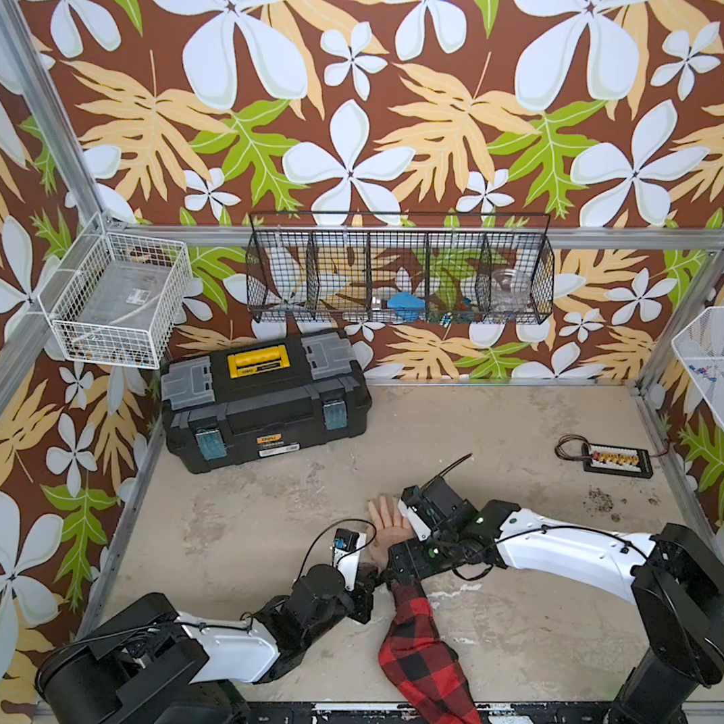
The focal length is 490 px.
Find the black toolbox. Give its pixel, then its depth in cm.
(244, 400), 96.6 cm
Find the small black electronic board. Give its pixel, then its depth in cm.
(607, 458), 106.8 cm
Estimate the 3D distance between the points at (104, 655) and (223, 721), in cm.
24.4
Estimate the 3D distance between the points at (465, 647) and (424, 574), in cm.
17.9
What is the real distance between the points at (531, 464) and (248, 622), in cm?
69.5
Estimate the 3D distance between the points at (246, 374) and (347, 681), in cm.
60.1
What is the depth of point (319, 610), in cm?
68.3
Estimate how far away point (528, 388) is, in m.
1.229
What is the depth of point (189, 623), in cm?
51.4
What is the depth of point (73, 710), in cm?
43.2
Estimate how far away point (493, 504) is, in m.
0.671
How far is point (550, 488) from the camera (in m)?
1.044
